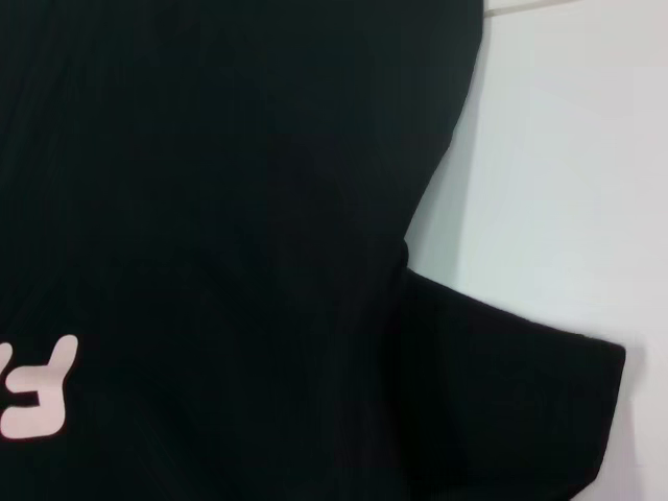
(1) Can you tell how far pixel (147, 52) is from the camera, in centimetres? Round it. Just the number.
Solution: 37
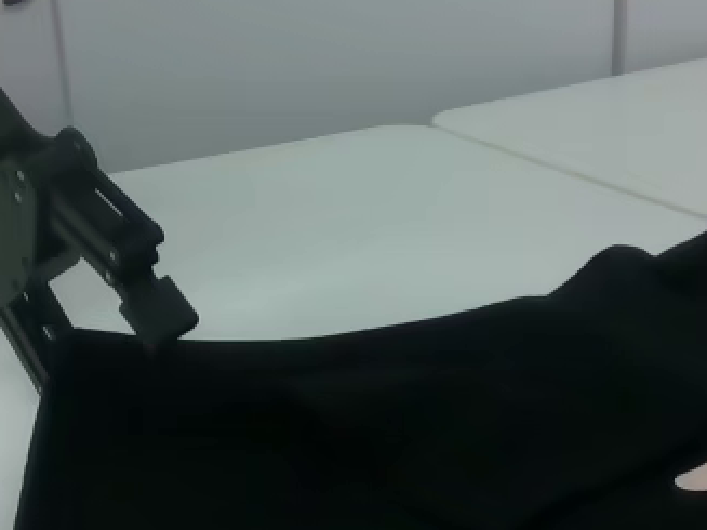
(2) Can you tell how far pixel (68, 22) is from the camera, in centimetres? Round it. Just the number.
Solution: 85
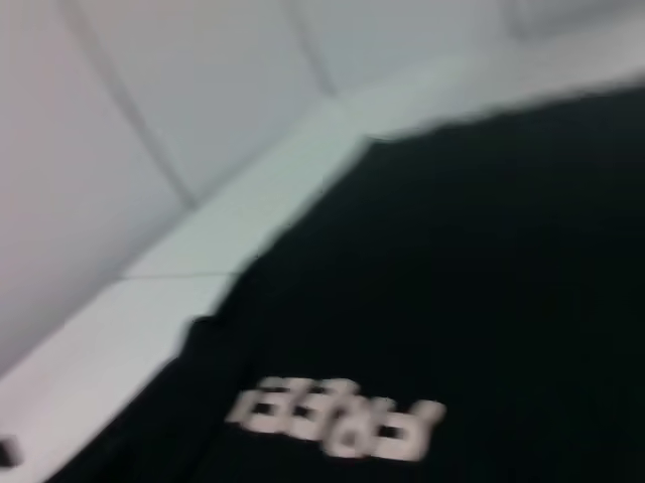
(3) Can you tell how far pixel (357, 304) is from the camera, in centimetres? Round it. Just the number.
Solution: 53
